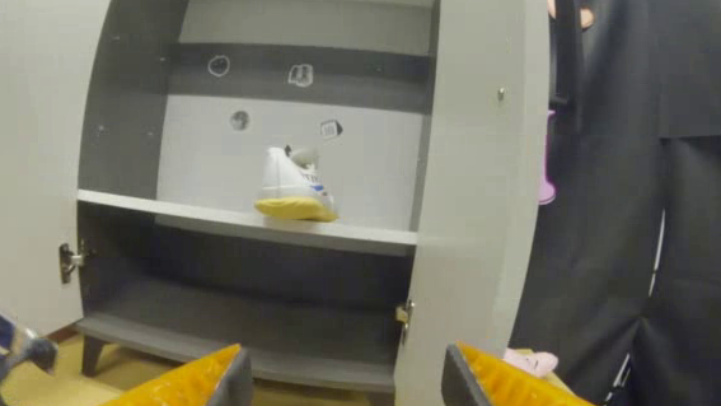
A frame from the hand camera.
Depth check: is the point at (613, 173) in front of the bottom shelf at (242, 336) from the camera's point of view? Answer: no
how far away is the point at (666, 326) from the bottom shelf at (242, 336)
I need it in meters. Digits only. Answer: 1.153
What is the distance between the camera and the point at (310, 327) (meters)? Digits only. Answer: 0.578
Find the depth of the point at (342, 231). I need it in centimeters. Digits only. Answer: 44.9
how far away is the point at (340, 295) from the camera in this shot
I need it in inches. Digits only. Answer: 27.9
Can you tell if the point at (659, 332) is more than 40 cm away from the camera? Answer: yes
